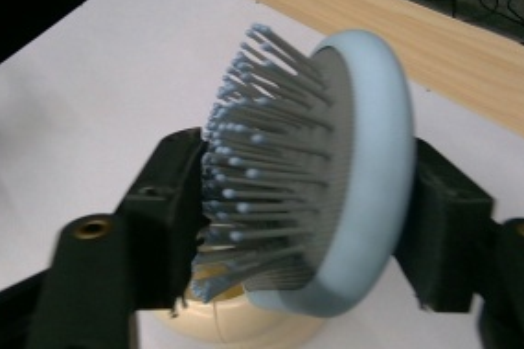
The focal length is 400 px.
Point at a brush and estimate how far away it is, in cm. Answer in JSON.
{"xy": [307, 160], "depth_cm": 8.5}
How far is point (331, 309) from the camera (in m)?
0.080
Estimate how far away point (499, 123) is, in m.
0.305
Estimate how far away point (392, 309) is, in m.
0.235
